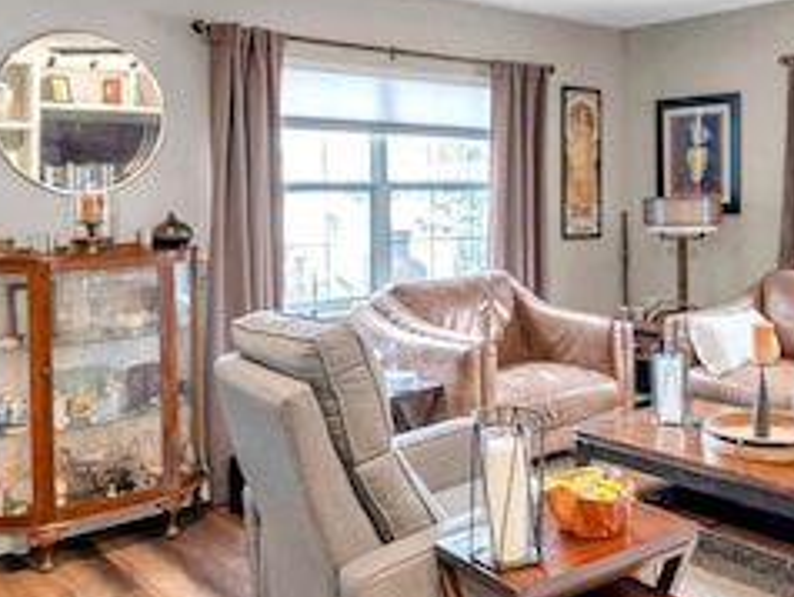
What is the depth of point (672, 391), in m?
3.502
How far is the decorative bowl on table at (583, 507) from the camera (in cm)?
201.4
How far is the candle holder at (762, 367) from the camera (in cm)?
316.5
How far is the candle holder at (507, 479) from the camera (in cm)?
190.0
